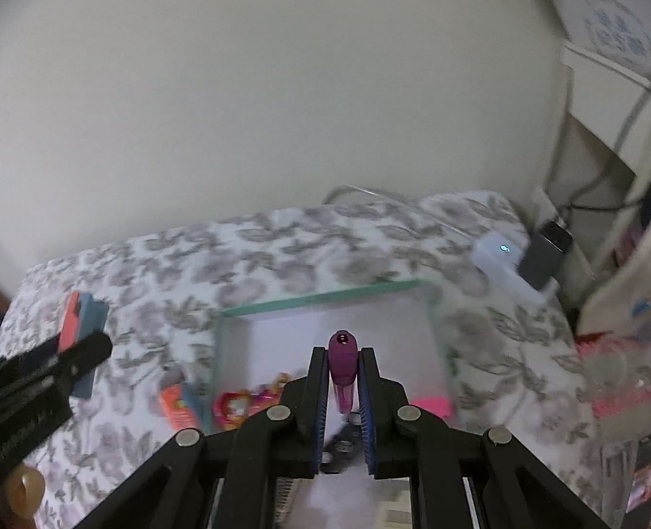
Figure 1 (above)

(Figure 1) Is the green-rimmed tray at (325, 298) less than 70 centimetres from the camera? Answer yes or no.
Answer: yes
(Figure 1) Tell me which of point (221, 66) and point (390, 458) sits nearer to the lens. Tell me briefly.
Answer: It looks like point (390, 458) is nearer.
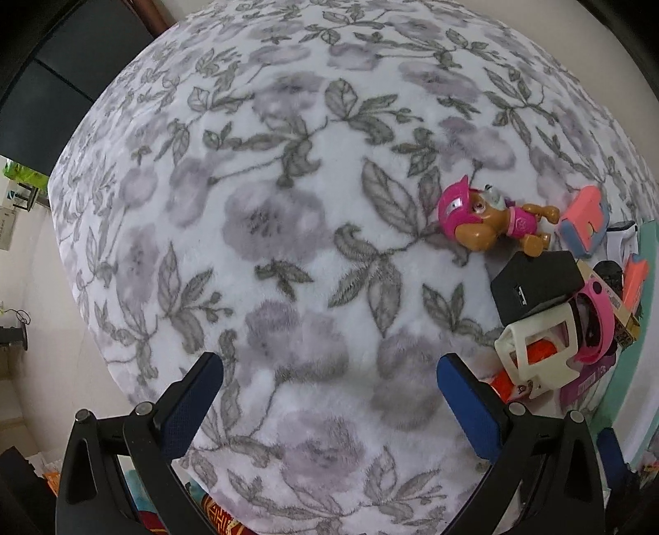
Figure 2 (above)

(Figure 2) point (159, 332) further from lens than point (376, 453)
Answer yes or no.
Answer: yes
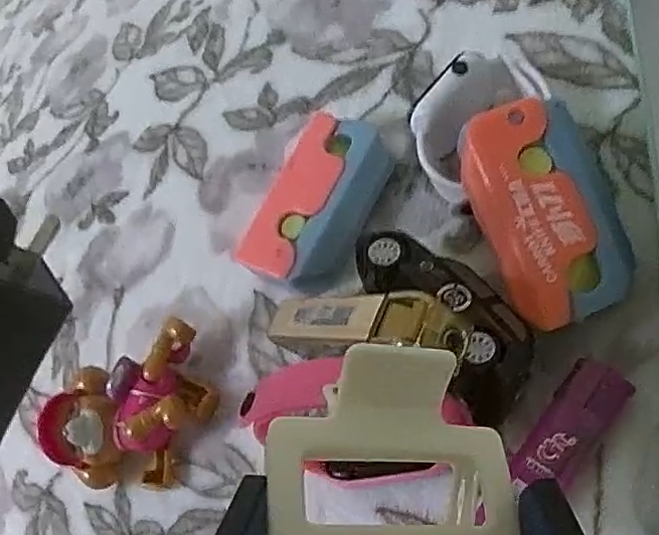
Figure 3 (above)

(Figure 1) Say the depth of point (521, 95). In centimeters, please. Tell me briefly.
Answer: That's 32.7 centimetres.
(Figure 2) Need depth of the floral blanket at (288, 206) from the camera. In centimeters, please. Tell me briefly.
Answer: It's about 16.5 centimetres away.
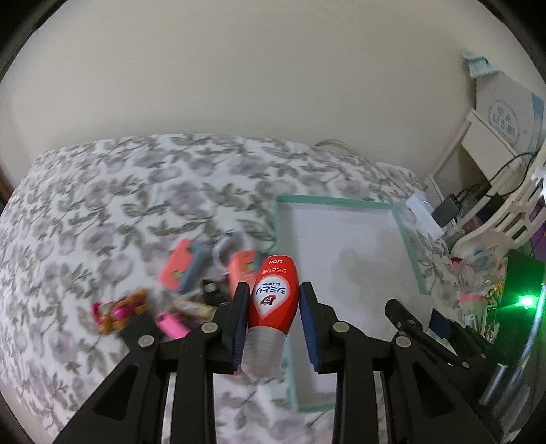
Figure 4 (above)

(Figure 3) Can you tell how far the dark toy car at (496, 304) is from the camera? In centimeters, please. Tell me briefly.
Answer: The depth is 18.3 centimetres.
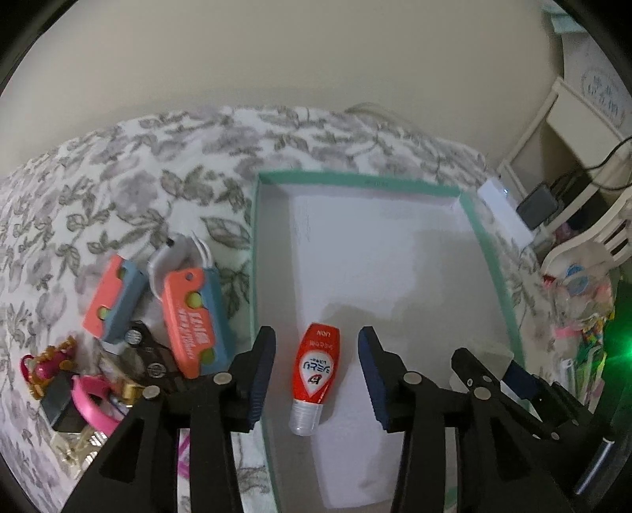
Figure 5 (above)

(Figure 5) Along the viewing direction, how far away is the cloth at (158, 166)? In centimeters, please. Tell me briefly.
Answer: The depth is 22.8 centimetres.
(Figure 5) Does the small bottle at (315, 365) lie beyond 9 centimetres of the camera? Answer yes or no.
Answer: yes
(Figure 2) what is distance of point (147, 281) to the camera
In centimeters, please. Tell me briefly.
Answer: The depth is 17.6 centimetres.
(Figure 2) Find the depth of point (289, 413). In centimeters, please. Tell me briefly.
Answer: It's roughly 15.3 centimetres from the lens.
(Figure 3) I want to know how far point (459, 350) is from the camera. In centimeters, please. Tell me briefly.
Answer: About 16.3 centimetres from the camera.
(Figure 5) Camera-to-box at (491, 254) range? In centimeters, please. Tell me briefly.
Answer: That's 20.6 centimetres.
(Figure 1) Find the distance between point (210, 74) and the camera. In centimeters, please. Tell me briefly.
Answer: The camera is 33.7 centimetres from point (210, 74).
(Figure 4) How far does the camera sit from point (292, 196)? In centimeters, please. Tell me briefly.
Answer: It's roughly 31.7 centimetres from the lens.
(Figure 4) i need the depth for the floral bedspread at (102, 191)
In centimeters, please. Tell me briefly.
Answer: It's 30.8 centimetres away.
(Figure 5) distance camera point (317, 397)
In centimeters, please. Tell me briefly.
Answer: Roughly 13.6 centimetres.
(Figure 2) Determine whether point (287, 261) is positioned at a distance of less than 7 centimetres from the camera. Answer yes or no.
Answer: no
